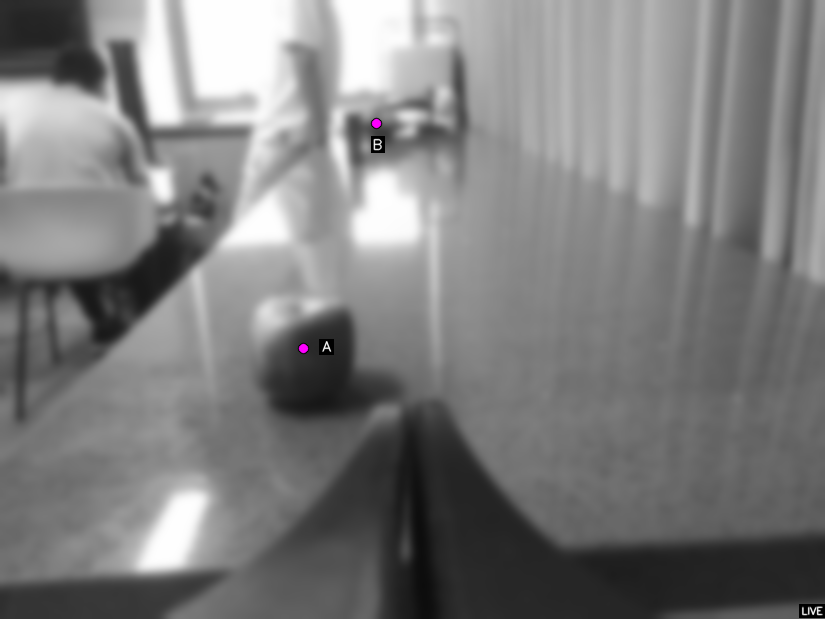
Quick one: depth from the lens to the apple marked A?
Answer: 40 centimeters
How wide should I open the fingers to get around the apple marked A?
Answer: 7 centimeters
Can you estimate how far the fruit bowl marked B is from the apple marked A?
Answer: 210 centimeters
